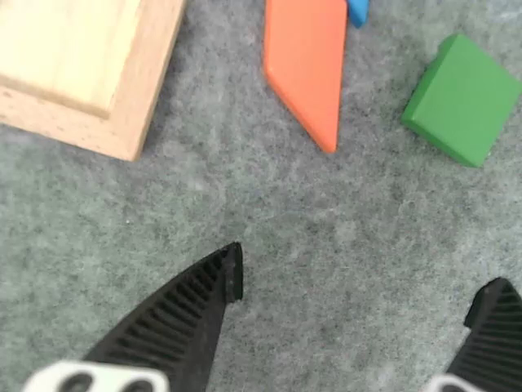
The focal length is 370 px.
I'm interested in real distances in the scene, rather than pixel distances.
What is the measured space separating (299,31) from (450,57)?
2.19 inches

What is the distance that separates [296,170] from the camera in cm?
13.1

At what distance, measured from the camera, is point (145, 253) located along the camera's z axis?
4.83 inches

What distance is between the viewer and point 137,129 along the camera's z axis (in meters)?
0.108

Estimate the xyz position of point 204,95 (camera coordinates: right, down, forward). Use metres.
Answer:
(-0.021, -0.033, 0.121)

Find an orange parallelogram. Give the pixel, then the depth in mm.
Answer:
[309,57], 119 mm

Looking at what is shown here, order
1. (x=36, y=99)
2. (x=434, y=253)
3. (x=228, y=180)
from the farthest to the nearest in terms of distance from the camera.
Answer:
1. (x=434, y=253)
2. (x=228, y=180)
3. (x=36, y=99)

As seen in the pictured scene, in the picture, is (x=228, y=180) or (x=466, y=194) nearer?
(x=228, y=180)

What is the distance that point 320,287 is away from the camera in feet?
0.458

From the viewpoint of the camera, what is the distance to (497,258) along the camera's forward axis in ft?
0.521

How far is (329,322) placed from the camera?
0.468 feet

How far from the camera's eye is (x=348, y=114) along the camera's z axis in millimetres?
134

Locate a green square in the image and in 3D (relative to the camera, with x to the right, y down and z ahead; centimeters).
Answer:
(465, 98), at (7.1, -3.5, 13.3)

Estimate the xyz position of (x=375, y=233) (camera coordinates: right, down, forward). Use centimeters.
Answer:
(4.1, 1.4, 14.3)

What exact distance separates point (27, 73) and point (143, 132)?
0.037 m

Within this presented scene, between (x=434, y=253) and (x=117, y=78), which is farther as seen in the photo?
(x=434, y=253)

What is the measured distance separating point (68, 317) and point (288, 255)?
0.076 meters

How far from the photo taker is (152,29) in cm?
10.8

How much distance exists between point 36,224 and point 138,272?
0.112 ft
